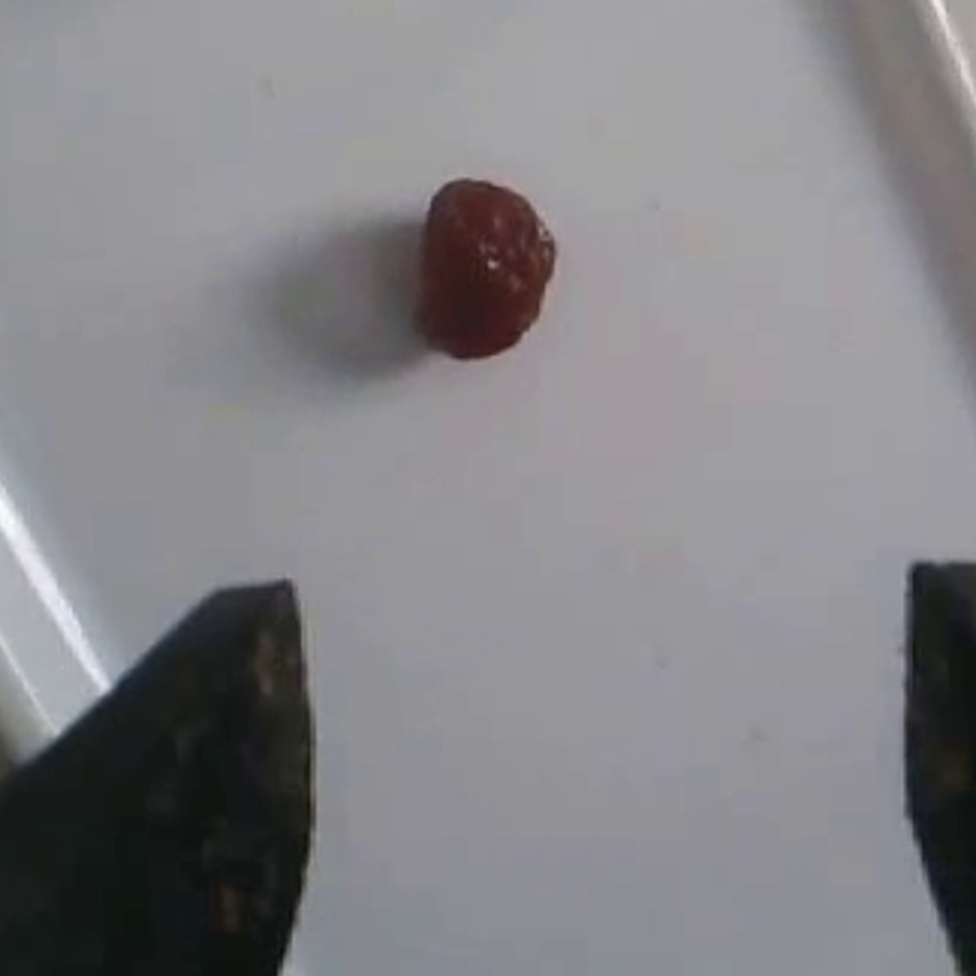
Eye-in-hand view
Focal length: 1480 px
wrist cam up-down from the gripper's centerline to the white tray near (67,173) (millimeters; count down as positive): -9
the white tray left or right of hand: left
